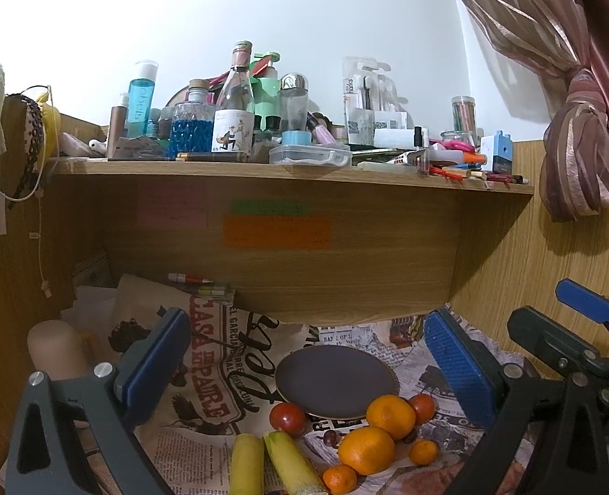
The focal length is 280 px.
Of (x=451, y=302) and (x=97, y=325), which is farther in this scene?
(x=451, y=302)

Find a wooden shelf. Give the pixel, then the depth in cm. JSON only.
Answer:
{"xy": [289, 173], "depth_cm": 29.2}

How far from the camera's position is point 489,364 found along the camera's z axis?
6.9 cm

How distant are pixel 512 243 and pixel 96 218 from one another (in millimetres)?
795

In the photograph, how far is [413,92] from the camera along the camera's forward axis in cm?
51.7

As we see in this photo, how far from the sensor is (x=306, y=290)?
0.561m

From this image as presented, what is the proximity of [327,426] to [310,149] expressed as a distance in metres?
0.358

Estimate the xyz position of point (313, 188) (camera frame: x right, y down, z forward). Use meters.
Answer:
(0.016, -0.110, 0.516)

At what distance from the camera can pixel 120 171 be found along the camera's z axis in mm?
260

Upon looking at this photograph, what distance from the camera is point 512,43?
0.257m

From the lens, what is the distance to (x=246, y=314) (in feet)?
1.462

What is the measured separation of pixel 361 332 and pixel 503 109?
0.589 metres

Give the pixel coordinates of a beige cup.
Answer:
[57,348]

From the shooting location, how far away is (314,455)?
277mm

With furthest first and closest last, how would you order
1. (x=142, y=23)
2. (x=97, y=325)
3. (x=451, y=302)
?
(x=451, y=302), (x=142, y=23), (x=97, y=325)

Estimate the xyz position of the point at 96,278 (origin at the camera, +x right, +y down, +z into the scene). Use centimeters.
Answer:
(-38.9, 6.4, 41.9)

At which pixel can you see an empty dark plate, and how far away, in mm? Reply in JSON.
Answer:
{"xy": [336, 381], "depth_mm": 430}

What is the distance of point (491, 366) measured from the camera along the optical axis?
0.220ft

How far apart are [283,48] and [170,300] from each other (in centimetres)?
50.6

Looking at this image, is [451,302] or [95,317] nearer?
[95,317]
